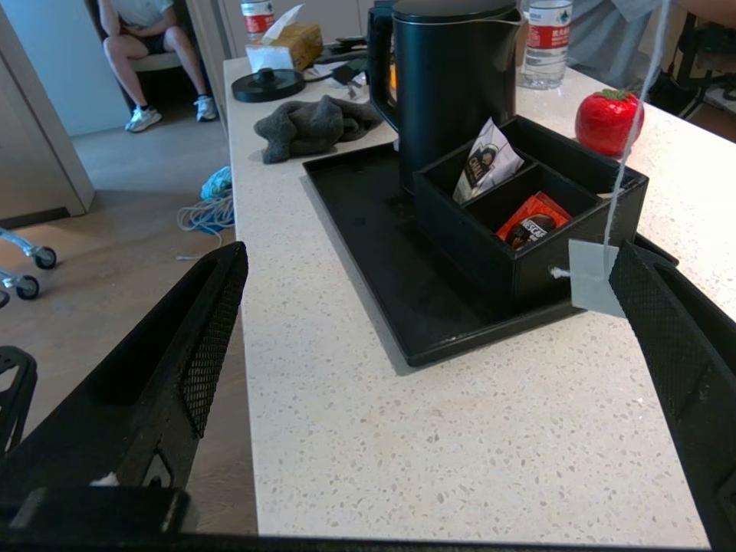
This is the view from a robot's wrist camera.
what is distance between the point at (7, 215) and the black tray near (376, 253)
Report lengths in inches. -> Roughly 98.3 inches.
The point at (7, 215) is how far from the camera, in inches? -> Roughly 92.2 inches.
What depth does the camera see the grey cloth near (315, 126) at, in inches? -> Roughly 26.8 inches.
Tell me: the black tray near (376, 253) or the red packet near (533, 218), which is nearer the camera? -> The red packet.
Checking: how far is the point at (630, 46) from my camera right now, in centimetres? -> Roughly 111.2 centimetres.
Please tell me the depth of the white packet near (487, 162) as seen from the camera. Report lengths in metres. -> Roughly 0.452 metres.
